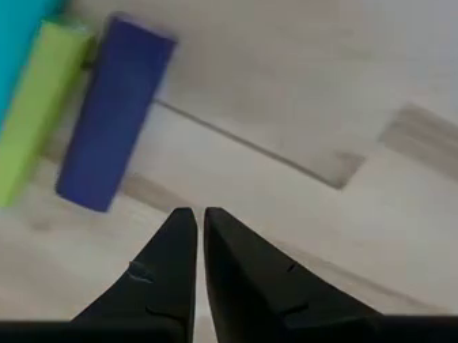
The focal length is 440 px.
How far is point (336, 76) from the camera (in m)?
0.163
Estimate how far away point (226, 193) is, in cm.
18.8
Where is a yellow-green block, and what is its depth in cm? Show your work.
Location: (50, 71)
Endpoints: (11, 105), (55, 122)
Size in pixels = sqrt((55 - 11)^2 + (122 - 105)^2) = 47 px
True size ≈ 1.7 cm
Distance from the camera = focal length * true size / size in pixels = 440 * 1.7 / 47 = 15.9 cm
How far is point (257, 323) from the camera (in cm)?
6.8
